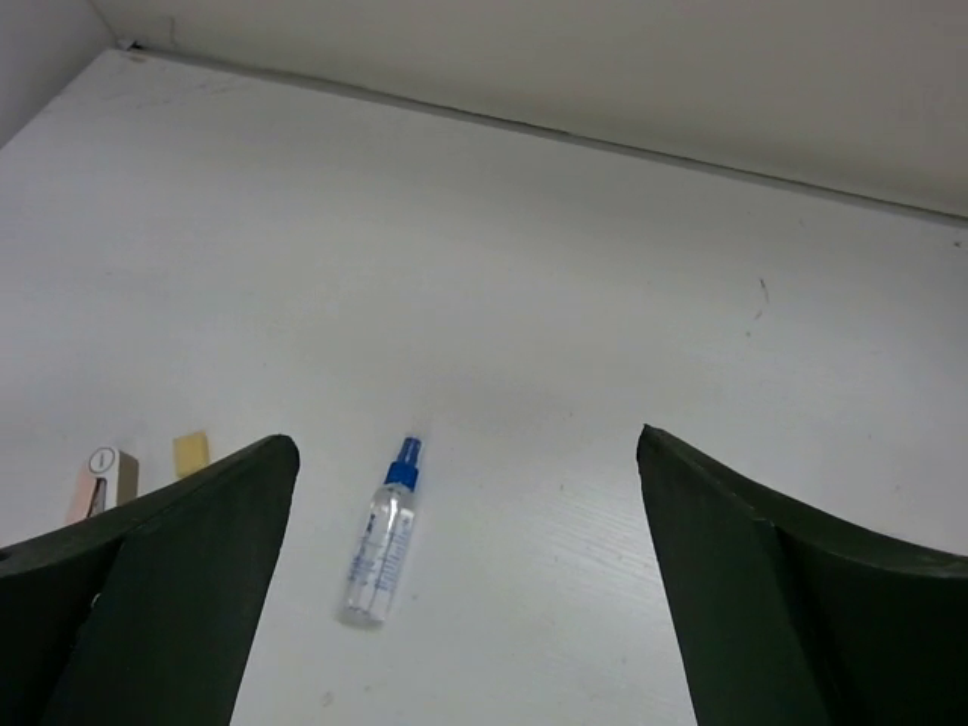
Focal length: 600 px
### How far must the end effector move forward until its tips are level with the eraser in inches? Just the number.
6.6

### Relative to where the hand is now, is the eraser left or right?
left

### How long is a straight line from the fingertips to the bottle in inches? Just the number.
12.1

